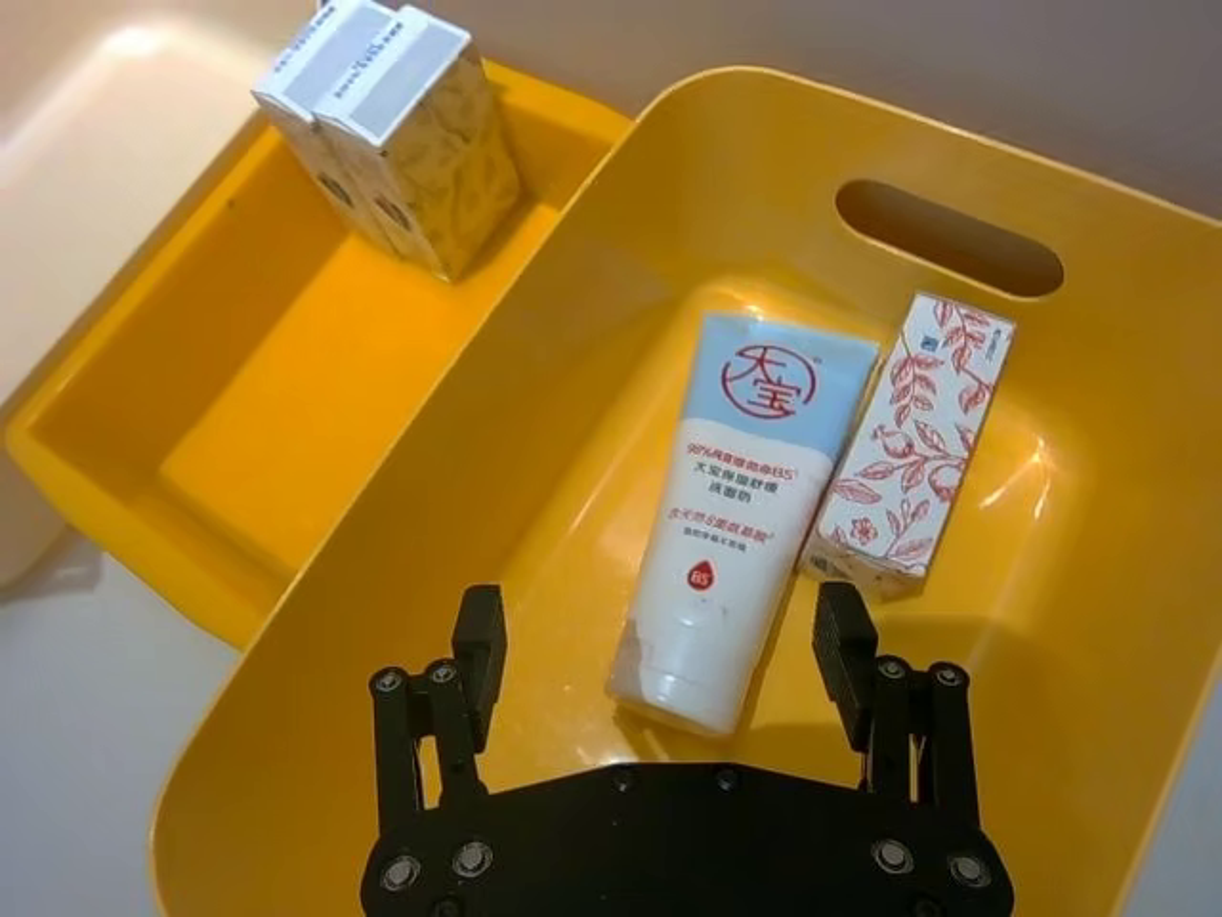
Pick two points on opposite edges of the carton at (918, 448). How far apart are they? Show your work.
Physical size ≈ 3.7 cm
Edge pixels: (859, 425), (967, 468)
Apparent size = √((967 - 859)² + (468 - 425)²) = 116 px
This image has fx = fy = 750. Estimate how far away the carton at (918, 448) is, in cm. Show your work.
Depth = focal length × physical size / apparent size = 750 × 3.7 / 116 = 23.9 cm
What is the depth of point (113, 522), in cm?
27.4
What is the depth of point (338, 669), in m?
0.23
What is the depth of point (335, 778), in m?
0.25
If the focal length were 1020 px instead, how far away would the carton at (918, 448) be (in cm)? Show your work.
Depth = focal length × physical size / apparent size = 1020 × 3.7 / 116 = 32.5 cm
